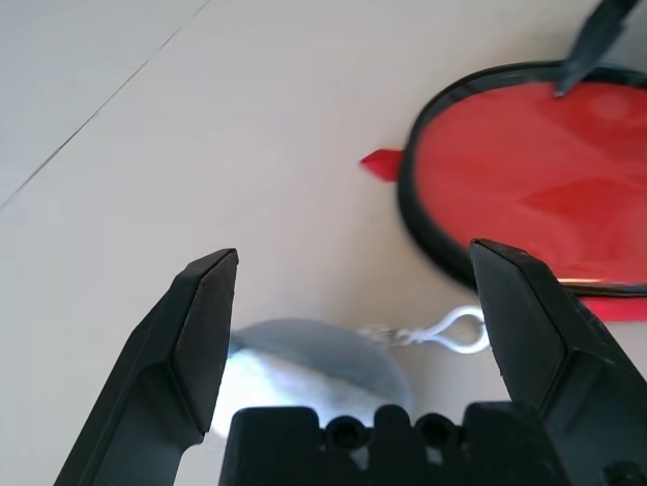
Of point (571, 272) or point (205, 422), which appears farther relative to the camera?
point (571, 272)

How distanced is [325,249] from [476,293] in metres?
0.087

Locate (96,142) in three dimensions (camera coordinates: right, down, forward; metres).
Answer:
(-0.183, -0.081, 0.330)

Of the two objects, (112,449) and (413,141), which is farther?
(413,141)

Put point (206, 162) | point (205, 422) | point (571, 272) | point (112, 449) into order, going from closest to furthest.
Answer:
point (112, 449), point (205, 422), point (571, 272), point (206, 162)

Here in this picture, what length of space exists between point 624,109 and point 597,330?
0.234 m

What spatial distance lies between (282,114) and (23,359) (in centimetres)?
23.1

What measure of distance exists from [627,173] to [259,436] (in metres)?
0.249

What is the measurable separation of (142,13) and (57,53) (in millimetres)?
93

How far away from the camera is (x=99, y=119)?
1.130ft

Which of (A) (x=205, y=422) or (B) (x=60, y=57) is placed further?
(B) (x=60, y=57)

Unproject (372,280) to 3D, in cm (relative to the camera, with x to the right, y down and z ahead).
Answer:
(2.7, 2.1, 22.8)

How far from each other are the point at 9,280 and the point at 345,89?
10.63 inches

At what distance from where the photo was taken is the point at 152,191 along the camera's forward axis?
0.292 meters

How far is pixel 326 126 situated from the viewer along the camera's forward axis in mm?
293

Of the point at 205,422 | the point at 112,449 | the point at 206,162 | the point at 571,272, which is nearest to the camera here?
the point at 112,449

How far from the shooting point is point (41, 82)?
0.389 metres

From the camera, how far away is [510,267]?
0.094m

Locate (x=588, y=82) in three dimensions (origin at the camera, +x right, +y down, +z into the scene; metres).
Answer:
(0.169, -0.103, 0.260)

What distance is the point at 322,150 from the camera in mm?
283

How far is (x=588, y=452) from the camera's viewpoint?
0.071m

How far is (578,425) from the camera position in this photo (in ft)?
0.242

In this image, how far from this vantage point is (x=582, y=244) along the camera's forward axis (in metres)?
0.209
